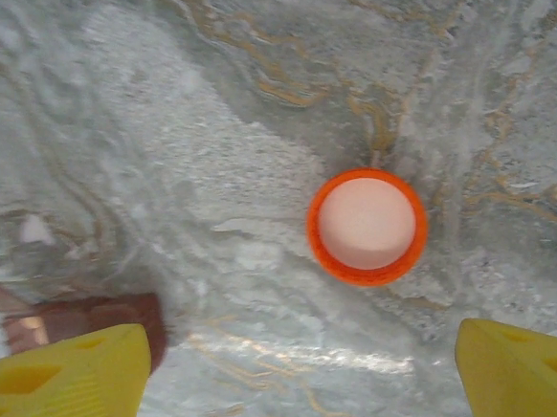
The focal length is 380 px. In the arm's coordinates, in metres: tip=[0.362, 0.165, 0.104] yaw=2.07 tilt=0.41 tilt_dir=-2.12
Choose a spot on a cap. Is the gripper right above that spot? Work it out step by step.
Cap: pixel (367, 219)
Spot straight below the gripper: (337, 262)
Offset right in the image ≈ 0.012 m
Offset up in the image ≈ 0.018 m
Image right, in the arm's axes = (cos(yaw), sin(yaw)) = (cos(2.07), sin(2.07)) = (-0.479, 0.878)
Image up, in the arm's axes = (-sin(yaw), cos(yaw)) = (-0.878, -0.479)
Move = offset right × image right + offset up × image up = 0.012 × (-0.479, 0.878) + 0.018 × (-0.878, -0.479) = (-0.022, 0.002) m
Goal = tip + move = (0.362, 0.165) + (-0.022, 0.002) = (0.340, 0.167) m
Distance to move = √((-0.022)² + 0.002²) = 0.022 m
Lined up (within 0.02 m)? 0.022 ≥ 0.02, so no
